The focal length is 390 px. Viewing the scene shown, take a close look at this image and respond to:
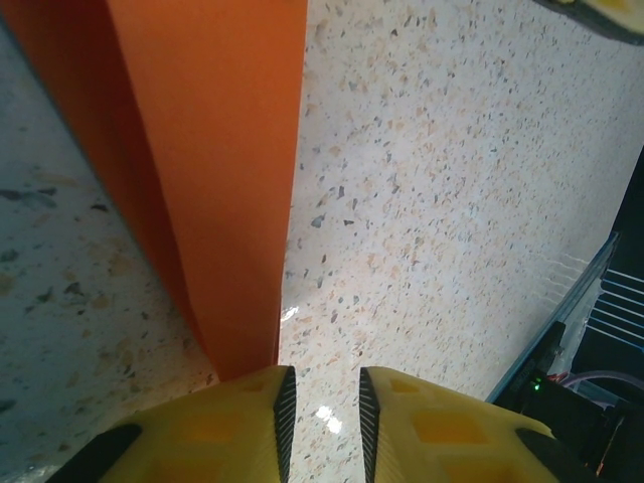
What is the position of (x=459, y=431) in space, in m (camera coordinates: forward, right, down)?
(0.066, 0.023, 0.032)

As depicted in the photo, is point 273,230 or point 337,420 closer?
point 273,230

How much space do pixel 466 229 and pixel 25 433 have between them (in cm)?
15.5

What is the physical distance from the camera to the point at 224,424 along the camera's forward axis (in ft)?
0.215

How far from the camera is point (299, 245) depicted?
9.7cm

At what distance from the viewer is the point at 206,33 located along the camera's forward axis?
6.3cm

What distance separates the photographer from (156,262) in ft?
0.229

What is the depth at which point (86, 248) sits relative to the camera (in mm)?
62

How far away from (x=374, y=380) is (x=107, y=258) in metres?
0.055

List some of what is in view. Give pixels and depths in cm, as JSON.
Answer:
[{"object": "paper", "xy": [222, 151], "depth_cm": 7.2}]

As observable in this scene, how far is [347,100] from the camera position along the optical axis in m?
0.091

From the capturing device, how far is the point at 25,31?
48 mm

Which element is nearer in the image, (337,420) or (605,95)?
(337,420)

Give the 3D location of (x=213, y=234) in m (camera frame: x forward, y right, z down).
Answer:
(0.076, -0.021, -0.001)

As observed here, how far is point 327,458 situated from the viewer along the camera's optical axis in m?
0.149

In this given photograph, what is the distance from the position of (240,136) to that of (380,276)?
2.87 inches

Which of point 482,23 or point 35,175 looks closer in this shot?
point 35,175

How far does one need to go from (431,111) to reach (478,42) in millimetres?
29
